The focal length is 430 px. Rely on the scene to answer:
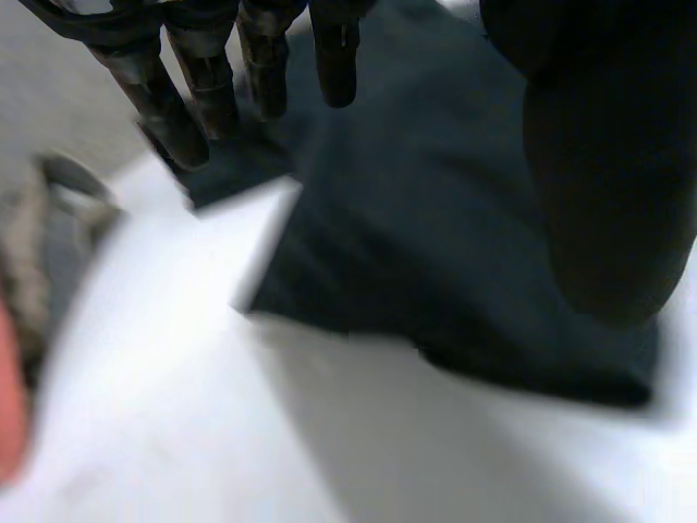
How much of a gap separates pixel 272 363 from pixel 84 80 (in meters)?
0.55

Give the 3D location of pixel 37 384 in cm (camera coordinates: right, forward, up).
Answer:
(-25.2, 34.3, -9.6)

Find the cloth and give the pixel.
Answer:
(436, 218)

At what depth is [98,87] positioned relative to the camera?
1.967ft

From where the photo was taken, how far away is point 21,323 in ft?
1.24

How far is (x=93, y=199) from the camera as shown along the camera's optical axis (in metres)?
0.50

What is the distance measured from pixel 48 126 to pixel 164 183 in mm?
212

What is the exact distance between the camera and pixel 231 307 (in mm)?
318

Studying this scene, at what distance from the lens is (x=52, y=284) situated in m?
0.41

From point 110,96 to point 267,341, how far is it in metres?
0.53

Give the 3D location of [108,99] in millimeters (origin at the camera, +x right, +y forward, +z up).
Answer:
(-348, 612, 239)

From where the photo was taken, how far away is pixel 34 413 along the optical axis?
320 millimetres

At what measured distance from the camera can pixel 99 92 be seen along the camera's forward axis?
1.978 ft

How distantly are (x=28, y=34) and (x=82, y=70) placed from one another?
6.4 cm

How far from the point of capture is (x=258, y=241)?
36.0 cm
